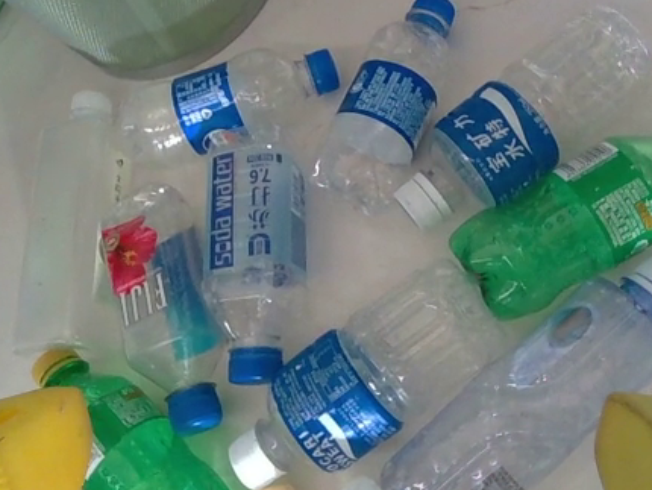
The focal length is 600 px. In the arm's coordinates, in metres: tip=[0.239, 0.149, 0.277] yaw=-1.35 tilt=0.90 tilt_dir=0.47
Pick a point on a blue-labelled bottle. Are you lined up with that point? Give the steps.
Blue-labelled bottle: at (376, 375)
Spot straight below the gripper: (475, 445)
Error right in the picture ≈ -0.046 m
Error up in the picture ≈ 0.034 m
Picture right, in the arm's axes = (cos(yaw), sin(yaw)) = (cos(-1.35), sin(-1.35)) = (0.219, -0.976)
Picture up, in the arm's axes = (-sin(yaw), cos(yaw)) = (0.976, 0.219)
Move = error right × picture right + error up × picture up = -0.046 × (0.219, -0.976) + 0.034 × (0.976, 0.219) = (0.023, 0.052) m
New position = tip + move = (0.239, 0.149) + (0.023, 0.052) = (0.262, 0.201) m
Distance to move = √(0.023² + 0.052²) = 0.057 m
Lined up (within 0.02 m)? 0.057 ≥ 0.02, so no
